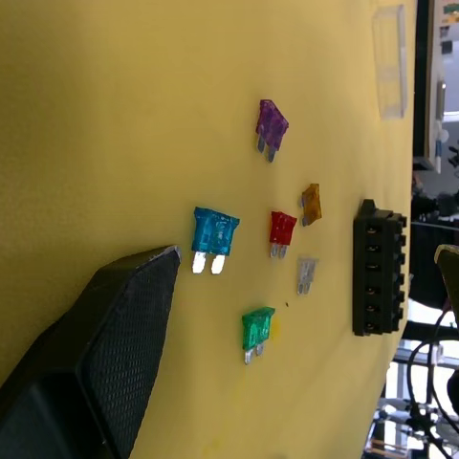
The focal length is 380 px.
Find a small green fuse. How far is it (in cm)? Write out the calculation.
Location: (257, 320)
Opposite edges: (246, 363), (260, 308)
Size in pixels = √((260 - 246)² + (363 - 308)²) = 57 px
Physical size ≈ 2.2 cm
Depth = focal length · physical size / size in pixels = 380 · 2.2 / 57 = 14.7 cm
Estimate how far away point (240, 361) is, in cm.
14.3
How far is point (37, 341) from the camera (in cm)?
6.1
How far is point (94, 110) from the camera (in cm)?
8.2
